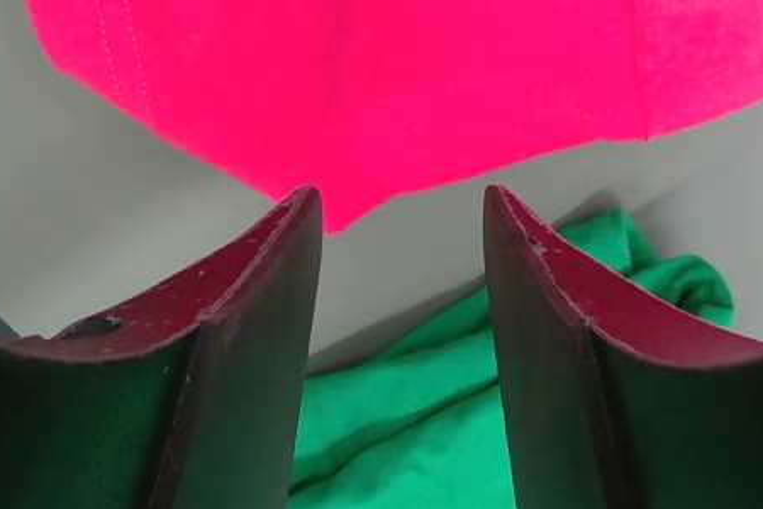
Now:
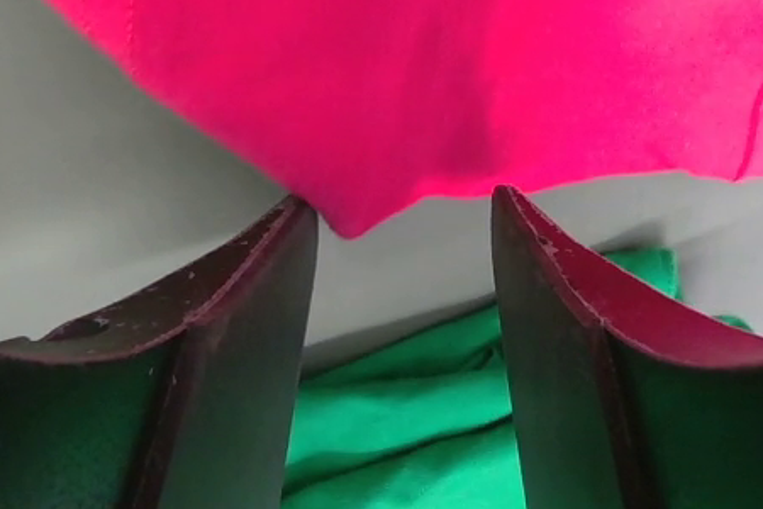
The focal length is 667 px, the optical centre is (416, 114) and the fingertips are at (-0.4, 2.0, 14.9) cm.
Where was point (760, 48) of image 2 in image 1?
[612, 31]
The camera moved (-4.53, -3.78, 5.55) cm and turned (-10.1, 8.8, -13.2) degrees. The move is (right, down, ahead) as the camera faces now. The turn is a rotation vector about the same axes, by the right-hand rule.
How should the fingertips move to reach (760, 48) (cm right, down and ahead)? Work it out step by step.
Same point in image 1: (612, 31)
Lens distortion: small
Corrected for the turn = (612, 31) rotated by (10.1, -8.8, 13.2) degrees = (537, -50)
Parallax in x = 537 − 760 = -223 px
Pixels from centre = 537 − 416 = 121 px
Depth = (focal length × move right − pixels from centre × move ahead) ÷ parallax = (667 × (-4.53) − 121 × 5.55) ÷ (-223) = (-3021.51 − 671.55) ÷ (-223) = -3693.06 ÷ (-223) = 16.6 cm
Right of the camera = (x − centre x) × depth ÷ focal length = (760 − 416) × 16.6 ÷ 667 = 8.6 cm
Down from the camera = (y − centre y) × depth ÷ focal length = (48 − 114) × 16.6 ÷ 667 = -1.6 cm
Offset = (right, down, depth) − fingertips = (8.6, -1.6, 16.6) − (-0.4, 2.0, 14.9) = (9.0, -3.6, 1.7) cm
Between the fingers? no
